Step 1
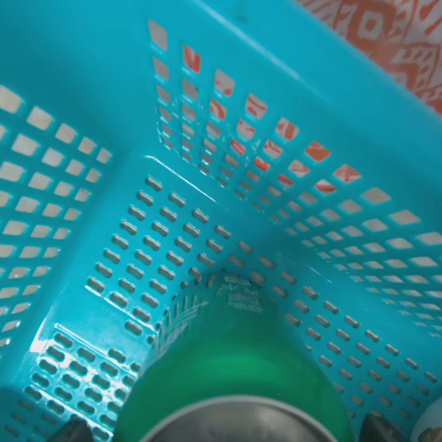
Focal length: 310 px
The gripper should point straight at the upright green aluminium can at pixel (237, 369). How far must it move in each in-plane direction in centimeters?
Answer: Right: 0.2 cm, then up: 3.0 cm.
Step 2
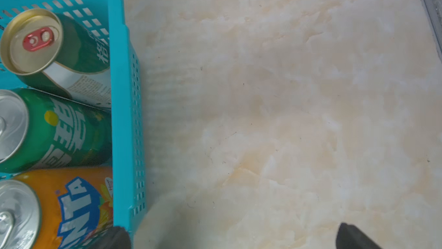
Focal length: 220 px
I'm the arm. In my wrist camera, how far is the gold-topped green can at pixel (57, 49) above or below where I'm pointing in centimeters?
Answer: Up: 4.7 cm.
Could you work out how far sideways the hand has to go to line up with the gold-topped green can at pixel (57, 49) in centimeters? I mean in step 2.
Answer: Left: 14.0 cm.
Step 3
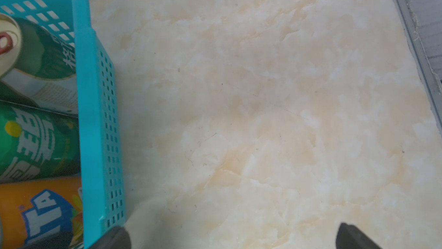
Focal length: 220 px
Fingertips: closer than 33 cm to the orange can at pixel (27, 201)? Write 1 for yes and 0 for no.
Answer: 1
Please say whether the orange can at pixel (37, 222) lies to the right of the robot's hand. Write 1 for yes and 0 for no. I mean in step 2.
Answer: 0
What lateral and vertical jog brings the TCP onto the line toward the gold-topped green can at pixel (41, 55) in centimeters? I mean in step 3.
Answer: Left: 15.4 cm, then up: 4.2 cm.
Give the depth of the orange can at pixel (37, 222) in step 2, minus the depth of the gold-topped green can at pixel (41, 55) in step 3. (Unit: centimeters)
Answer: -2.5 cm.
